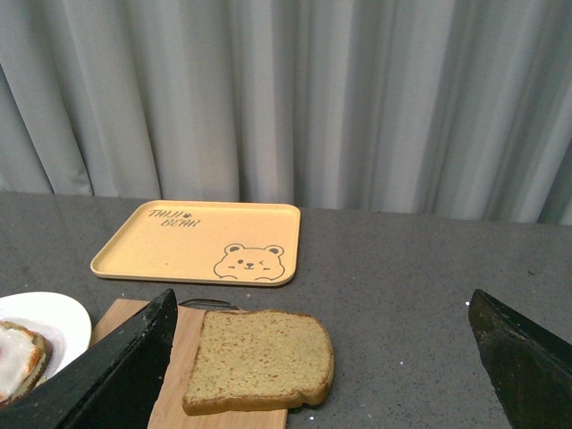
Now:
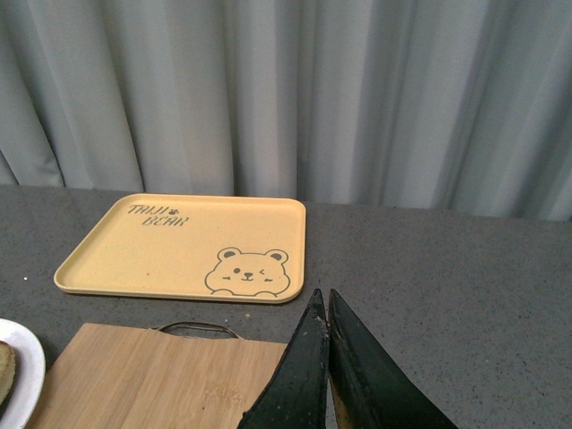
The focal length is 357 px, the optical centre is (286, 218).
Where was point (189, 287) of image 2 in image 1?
[200, 273]
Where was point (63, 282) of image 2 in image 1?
[98, 269]
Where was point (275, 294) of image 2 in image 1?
[272, 279]
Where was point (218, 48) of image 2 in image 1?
[226, 78]
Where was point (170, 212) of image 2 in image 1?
[184, 215]
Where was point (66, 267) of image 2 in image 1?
[100, 258]
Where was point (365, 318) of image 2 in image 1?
[346, 298]
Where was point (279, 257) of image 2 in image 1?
[276, 251]
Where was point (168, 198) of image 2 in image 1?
[182, 204]
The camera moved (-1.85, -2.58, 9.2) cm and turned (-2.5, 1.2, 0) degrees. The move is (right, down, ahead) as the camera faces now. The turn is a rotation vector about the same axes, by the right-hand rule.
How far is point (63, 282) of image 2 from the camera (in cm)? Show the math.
In image 1: (98, 269)
Lens distortion: small
Corrected for the turn = (98, 269) rotated by (2.5, -1.2, 0) degrees = (89, 254)
Shift in y = 254 − 282 = -28 px
Pixels from centre = 254 − 218 = 36 px
Depth = (focal length × move down − pixels from centre × move ahead) ÷ shift = (357 × (-2.58) − 36 × 9.2) ÷ (-28) = (-921.06 − 331.2) ÷ (-28) = -1252.26 ÷ (-28) = 44.7 cm
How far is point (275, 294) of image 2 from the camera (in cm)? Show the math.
In image 1: (272, 279)
Lens distortion: small
Corrected for the turn = (272, 279) rotated by (2.5, -1.2, 0) degrees = (265, 263)
Shift in y = 263 − 294 = -31 px
Pixels from centre = 263 − 218 = 45 px
Depth = (focal length × move down − pixels from centre × move ahead) ÷ shift = (357 × (-2.58) − 45 × 9.2) ÷ (-31) = (-921.06 − 414) ÷ (-31) = -1335.06 ÷ (-31) = 43.1 cm
